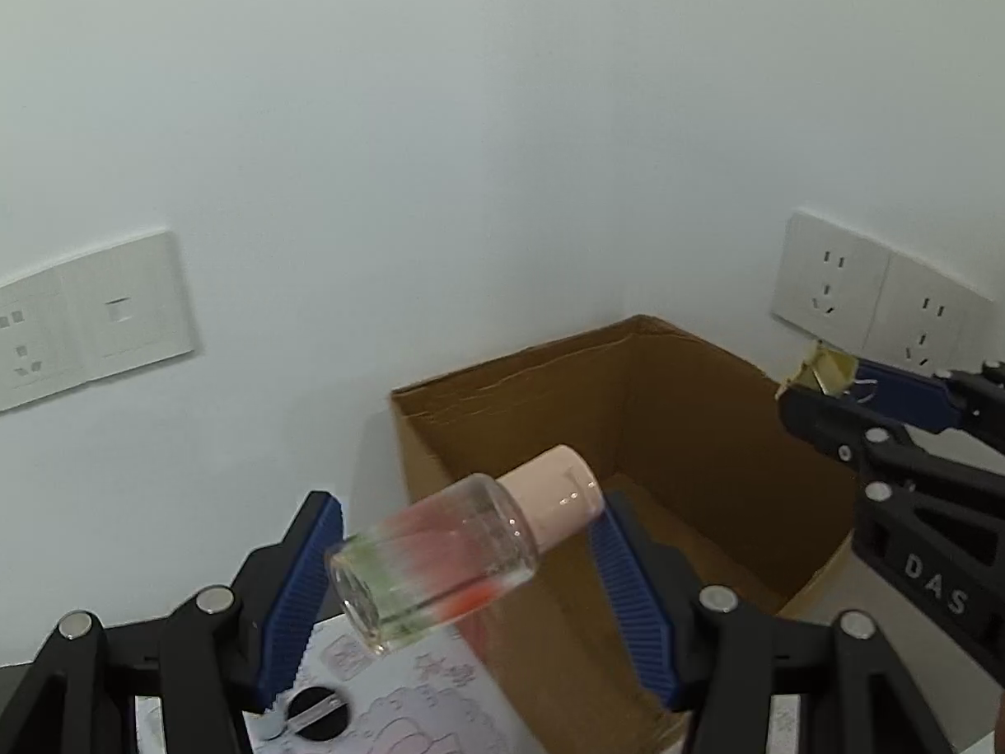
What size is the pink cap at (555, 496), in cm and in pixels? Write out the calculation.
Physical size ≈ 1.9 cm
Endpoints: (533, 458), (577, 532)
Apparent size = √((577 - 533)² + (532 - 458)²) = 86 px
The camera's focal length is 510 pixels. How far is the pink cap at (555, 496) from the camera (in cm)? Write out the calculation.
Distance = focal length · physical size / apparent size = 510 · 1.9 / 86 = 11.3 cm
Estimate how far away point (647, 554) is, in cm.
8.8
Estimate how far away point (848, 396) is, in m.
0.140
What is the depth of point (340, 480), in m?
0.432
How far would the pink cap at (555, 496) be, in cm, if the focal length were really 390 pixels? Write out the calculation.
Distance = focal length · physical size / apparent size = 390 · 1.9 / 86 = 8.6 cm
